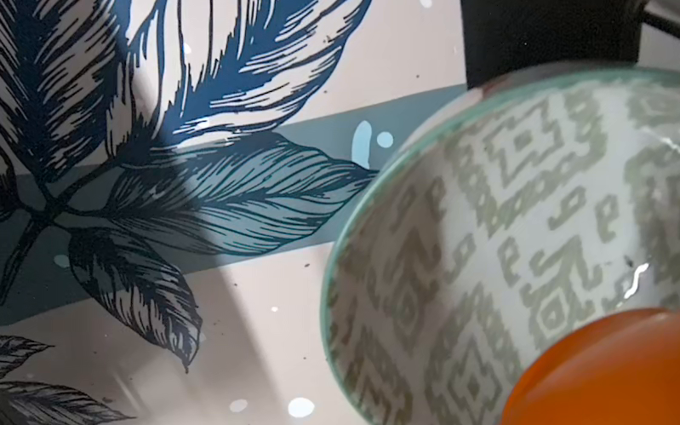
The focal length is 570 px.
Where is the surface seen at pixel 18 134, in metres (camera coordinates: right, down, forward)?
(-0.175, -0.037, 0.353)

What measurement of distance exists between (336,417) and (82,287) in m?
0.223

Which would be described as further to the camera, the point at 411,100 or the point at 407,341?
the point at 411,100

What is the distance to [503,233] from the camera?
0.566 ft

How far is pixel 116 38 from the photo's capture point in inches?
12.95

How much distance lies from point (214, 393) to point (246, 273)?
0.392 ft

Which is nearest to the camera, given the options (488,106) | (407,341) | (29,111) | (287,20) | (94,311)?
(488,106)

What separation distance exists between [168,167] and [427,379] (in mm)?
247

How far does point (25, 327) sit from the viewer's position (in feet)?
1.390

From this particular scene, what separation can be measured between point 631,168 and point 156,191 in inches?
11.56

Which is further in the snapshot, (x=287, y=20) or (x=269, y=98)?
(x=269, y=98)

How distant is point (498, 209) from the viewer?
168mm

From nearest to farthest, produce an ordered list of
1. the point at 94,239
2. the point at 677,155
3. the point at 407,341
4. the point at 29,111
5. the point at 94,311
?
the point at 677,155 < the point at 407,341 < the point at 29,111 < the point at 94,239 < the point at 94,311

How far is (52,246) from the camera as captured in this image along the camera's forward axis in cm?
39.2

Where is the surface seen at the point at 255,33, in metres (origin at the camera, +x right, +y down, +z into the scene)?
(-0.042, -0.087, 0.329)

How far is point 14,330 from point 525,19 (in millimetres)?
405

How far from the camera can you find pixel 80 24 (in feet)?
1.064

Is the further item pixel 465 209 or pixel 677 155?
pixel 465 209

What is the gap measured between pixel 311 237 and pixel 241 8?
139 millimetres

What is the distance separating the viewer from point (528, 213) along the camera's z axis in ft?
0.553

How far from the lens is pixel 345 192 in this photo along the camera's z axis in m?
0.381

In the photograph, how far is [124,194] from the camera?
375 mm

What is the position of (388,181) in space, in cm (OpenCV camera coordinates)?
(1.2, -0.6, 12.9)
